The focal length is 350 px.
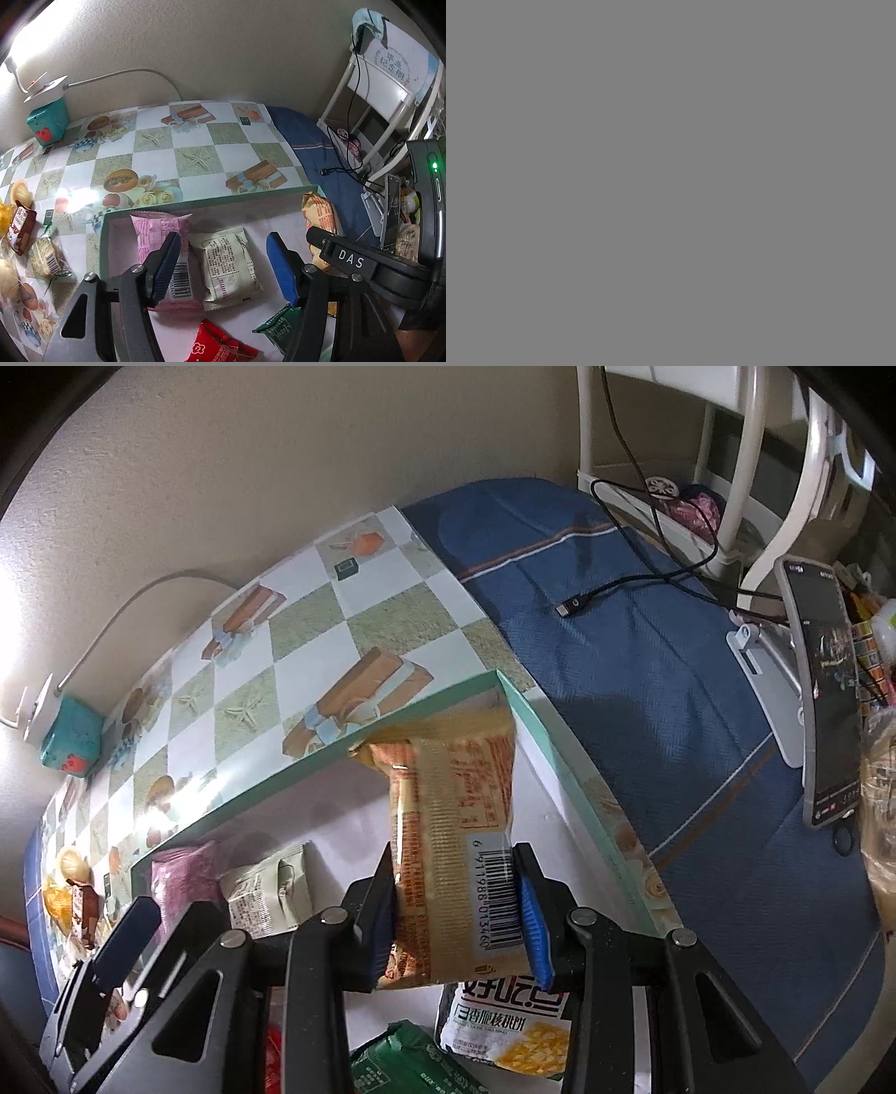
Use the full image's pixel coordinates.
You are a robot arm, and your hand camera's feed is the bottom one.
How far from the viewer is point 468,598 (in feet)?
0.718

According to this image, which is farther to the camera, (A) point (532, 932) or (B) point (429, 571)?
(B) point (429, 571)

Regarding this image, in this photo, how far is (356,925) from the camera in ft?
0.249

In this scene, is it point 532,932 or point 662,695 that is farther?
point 662,695

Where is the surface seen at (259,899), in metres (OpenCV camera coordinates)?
(-0.100, 0.072, 0.147)

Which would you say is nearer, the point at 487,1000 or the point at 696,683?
the point at 487,1000

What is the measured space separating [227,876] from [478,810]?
0.556 ft

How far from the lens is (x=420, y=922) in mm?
93

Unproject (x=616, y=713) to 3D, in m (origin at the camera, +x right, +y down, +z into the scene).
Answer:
(0.091, -0.026, 0.176)

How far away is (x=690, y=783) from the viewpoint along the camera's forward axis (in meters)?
0.154

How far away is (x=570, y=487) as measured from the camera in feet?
1.102

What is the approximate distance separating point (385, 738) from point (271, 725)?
0.137 m

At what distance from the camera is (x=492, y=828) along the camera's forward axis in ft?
0.346

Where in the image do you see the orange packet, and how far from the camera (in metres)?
(448, 814), 0.103 metres

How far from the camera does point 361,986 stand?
0.065 m

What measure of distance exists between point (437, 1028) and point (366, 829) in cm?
10.5

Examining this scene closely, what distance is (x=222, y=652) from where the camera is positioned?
25.5 centimetres

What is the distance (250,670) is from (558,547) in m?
0.270
